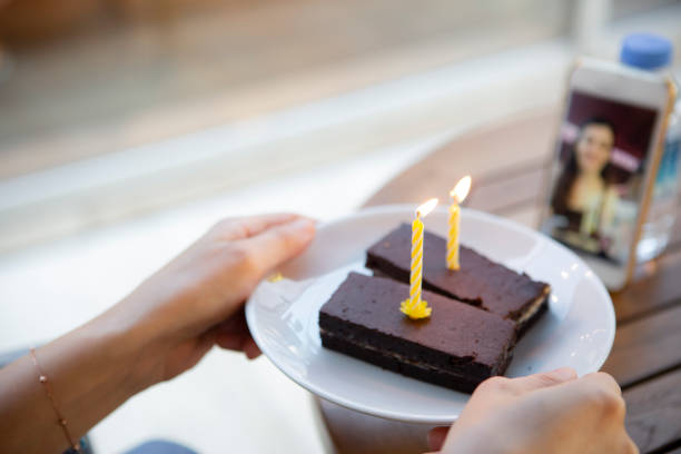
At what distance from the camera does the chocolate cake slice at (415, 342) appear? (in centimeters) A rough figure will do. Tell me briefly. Approximately 52cm.
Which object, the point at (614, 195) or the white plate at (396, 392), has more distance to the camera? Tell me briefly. The more distant is the point at (614, 195).
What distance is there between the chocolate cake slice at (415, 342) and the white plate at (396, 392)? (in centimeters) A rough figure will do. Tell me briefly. That's roughly 3cm.
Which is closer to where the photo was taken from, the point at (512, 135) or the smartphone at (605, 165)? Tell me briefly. The smartphone at (605, 165) sits closer.
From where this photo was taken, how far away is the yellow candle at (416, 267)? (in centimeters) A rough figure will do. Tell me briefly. 52cm from the camera.
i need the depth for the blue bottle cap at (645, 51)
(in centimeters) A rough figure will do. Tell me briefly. Roughly 57cm.
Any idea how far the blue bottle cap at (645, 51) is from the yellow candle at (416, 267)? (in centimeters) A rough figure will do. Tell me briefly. The distance is about 19cm.
